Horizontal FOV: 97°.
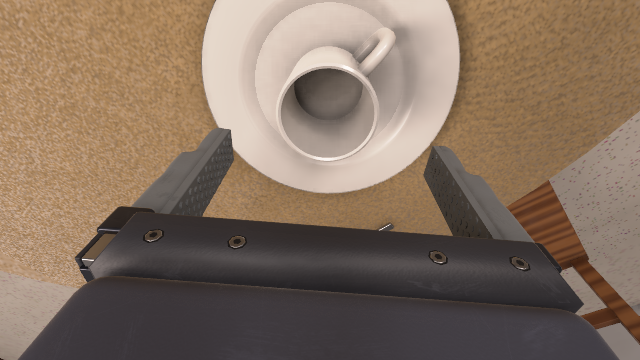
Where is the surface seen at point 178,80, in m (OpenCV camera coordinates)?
(-0.155, -0.109, 0.313)

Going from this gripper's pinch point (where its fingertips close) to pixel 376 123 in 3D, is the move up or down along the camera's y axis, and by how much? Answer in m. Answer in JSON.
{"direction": "up", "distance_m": 0.031}

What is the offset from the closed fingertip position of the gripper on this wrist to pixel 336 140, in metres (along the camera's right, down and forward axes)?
(0.010, -0.023, 0.116)

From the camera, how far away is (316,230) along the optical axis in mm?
77

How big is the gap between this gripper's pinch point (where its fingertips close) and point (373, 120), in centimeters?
8.7

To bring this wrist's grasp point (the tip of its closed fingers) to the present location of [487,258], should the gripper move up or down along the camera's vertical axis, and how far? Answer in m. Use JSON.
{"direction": "down", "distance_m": 0.035}

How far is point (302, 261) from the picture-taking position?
0.07 m

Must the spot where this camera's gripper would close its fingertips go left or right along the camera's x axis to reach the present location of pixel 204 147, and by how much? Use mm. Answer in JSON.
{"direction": "left", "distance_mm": 61}

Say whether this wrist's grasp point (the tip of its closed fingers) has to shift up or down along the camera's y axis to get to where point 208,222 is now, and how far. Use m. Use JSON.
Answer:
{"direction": "down", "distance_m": 0.027}

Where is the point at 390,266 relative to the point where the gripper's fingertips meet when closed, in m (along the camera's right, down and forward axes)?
(0.011, 0.036, -0.095)

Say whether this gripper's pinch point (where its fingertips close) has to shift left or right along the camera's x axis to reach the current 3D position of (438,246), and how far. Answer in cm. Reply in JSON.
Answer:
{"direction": "right", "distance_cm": 2.5}

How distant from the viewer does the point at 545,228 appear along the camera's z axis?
2.411 ft

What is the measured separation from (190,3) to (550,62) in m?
0.36

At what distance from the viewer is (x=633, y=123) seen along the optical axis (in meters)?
1.08

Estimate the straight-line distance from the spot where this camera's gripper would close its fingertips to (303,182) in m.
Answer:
0.20

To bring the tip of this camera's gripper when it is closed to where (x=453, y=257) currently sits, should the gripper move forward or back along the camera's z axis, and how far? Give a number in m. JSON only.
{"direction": "back", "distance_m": 0.091}

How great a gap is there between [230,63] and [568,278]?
2.06m

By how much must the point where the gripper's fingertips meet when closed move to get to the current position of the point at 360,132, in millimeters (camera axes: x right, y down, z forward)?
(31, -28, 98)

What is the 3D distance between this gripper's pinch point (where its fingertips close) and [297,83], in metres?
0.16

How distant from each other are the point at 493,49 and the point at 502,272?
0.29m
